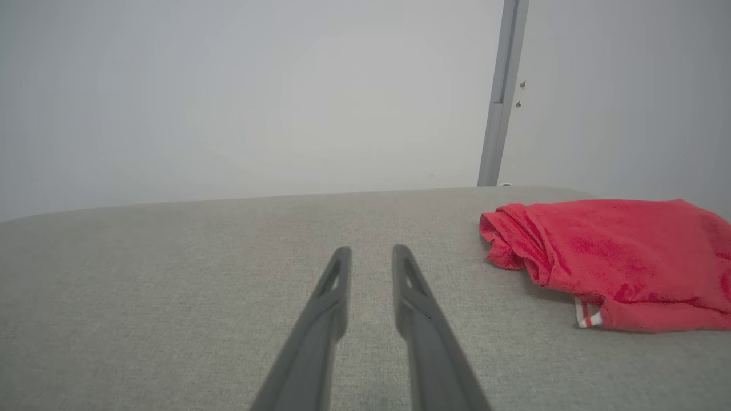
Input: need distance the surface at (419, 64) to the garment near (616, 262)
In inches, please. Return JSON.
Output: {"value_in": 17}
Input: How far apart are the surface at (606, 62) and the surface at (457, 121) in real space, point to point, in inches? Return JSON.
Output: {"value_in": 15}
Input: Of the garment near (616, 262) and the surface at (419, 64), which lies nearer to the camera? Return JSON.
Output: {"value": "garment near (616, 262)"}
